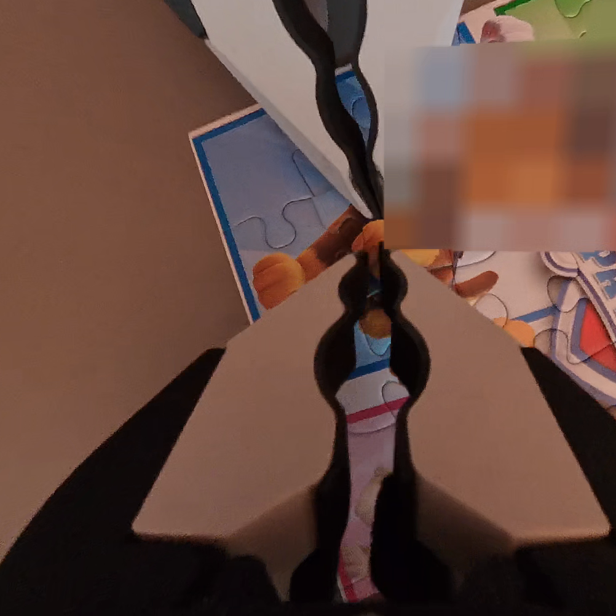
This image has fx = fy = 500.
- Could you tell me how far apart the surface at [346, 367] and the surface at [94, 608] really are?
(A) 121 millimetres
(B) 62 millimetres
(C) 239 millimetres
(D) 31 millimetres
- (B) 62 millimetres
- Next, the distance between the surface at [261, 43] and the surface at [296, 489].
(A) 229 millimetres
(B) 351 millimetres
(C) 98 millimetres
(D) 150 millimetres
- (C) 98 millimetres
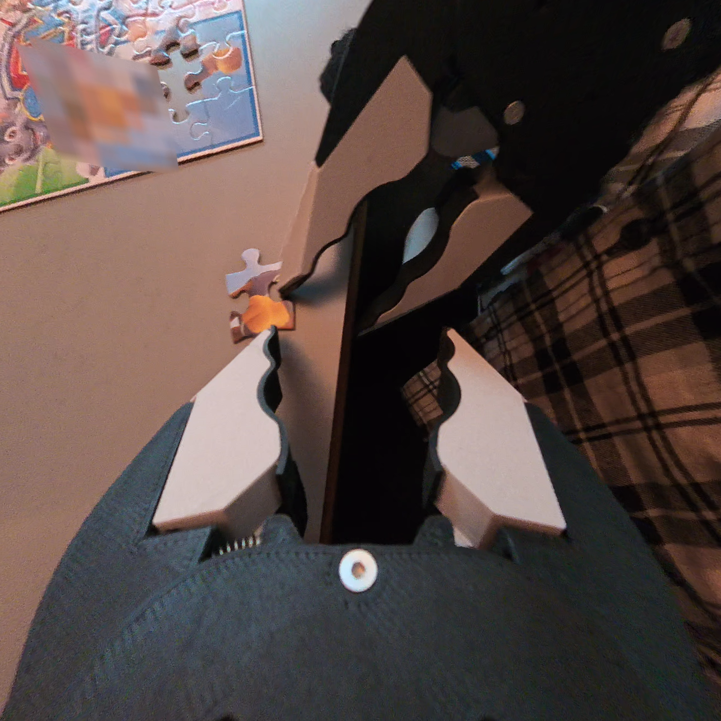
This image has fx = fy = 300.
- Could you tell me how far apart the grey table seen at [117, 370] and the partly assembled puzzle board seen at [218, 97] really are?
(A) 110 millimetres
(B) 44 millimetres
(C) 174 millimetres
(D) 69 millimetres
- (C) 174 millimetres
- Next, the distance between the surface at [246, 9] and the surface at [641, 306].
(A) 286 millimetres
(B) 581 millimetres
- (A) 286 millimetres
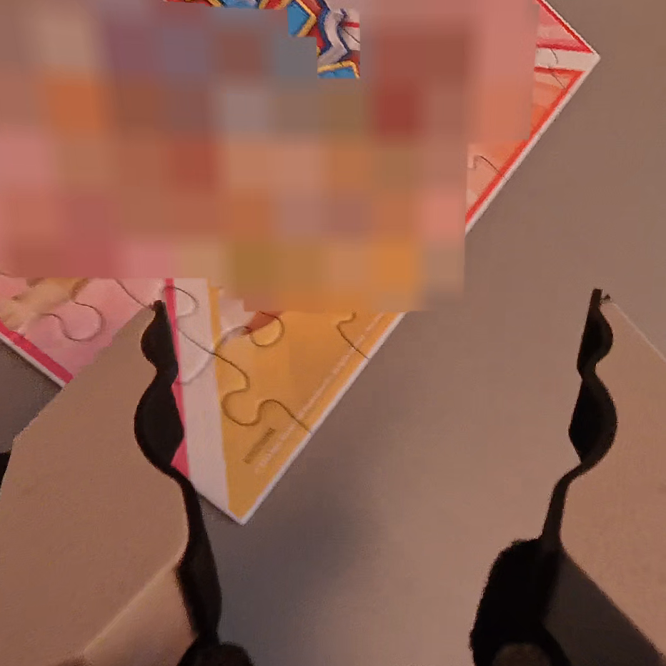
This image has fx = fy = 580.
- Could you tell me how far apart the surface at [633, 83] and the puzzle seen at [277, 399] really are?
(A) 2224 millimetres
(B) 1051 millimetres
(C) 235 millimetres
(D) 497 millimetres
- (C) 235 millimetres
- Next, the distance between the surface at [393, 639] and the surface at [153, 595].
(A) 72 millimetres
(B) 125 millimetres
- (B) 125 millimetres
